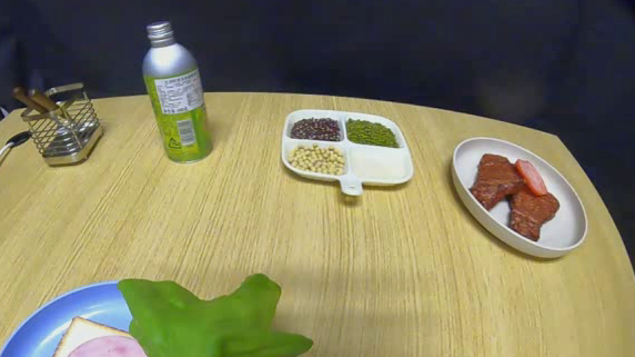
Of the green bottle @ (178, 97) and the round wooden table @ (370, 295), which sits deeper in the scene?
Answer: The green bottle.
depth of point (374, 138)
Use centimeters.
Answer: 48.5 centimeters.
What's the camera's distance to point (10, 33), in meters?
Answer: 0.638 meters.
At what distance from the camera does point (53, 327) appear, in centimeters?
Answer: 21.5 centimeters.
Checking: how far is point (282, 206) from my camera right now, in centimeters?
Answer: 39.1 centimeters.
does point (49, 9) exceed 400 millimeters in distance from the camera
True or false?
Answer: True.
